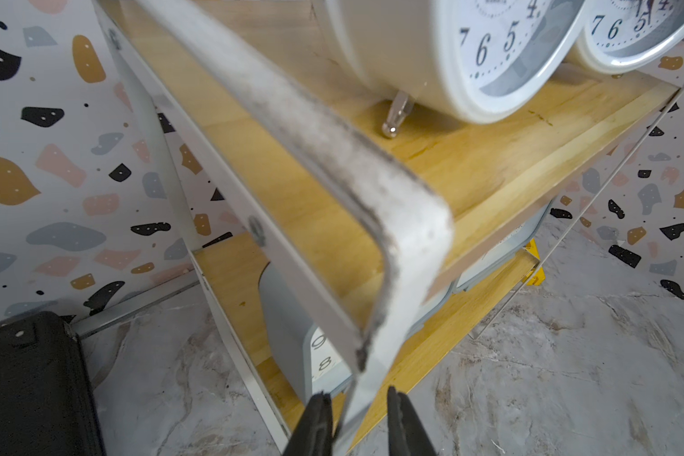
Prompt: What's the distance to the black case near [18, 434] from the camera position?
Response: From where the picture was taken, the black case near [18, 434] is about 24.4 centimetres away.

Prompt: L/R offset to the black case near [18, 434] from the tips?
Response: Compared with the fingertips, the black case near [18, 434] sits off to the side by 27.9 centimetres left.

Prompt: For alignment with the black case near [18, 434], how much vertical motion in the tool frame does the gripper need?
Response: In the gripper frame, the vertical correction needed to align with the black case near [18, 434] is 15.6 centimetres down.

